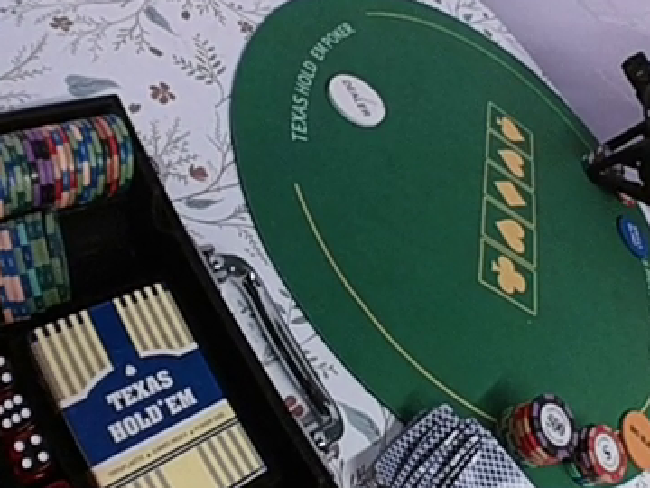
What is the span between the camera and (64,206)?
258 mm

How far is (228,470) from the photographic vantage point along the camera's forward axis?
9.18 inches

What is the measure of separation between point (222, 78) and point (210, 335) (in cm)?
19.6

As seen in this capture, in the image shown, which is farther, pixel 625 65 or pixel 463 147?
pixel 625 65

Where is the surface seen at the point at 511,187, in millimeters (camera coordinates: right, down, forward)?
(155, -48, 495)

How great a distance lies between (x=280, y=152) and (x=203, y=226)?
8.2 cm

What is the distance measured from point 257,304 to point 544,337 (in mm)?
221

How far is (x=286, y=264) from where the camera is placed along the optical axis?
0.335m

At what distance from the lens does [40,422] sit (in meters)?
0.212

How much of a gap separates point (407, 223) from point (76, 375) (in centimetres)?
24.5

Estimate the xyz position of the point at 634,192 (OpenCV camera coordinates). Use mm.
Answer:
(307, -55, 559)

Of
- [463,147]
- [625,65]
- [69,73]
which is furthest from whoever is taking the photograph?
[625,65]

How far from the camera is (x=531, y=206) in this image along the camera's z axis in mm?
498

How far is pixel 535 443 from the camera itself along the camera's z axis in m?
0.317

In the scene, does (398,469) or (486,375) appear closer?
(398,469)

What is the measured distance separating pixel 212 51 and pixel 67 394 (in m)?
0.261

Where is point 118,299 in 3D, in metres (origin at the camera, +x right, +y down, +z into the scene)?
(-0.085, 0.022, 0.244)

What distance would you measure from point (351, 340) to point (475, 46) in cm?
40.7

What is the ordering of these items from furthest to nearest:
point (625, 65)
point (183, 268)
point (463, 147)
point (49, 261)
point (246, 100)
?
point (625, 65) → point (463, 147) → point (246, 100) → point (183, 268) → point (49, 261)

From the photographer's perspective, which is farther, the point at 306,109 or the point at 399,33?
the point at 399,33

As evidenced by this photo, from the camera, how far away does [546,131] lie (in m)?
0.593

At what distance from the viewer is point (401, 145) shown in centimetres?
44.6

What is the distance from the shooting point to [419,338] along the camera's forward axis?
0.355 meters
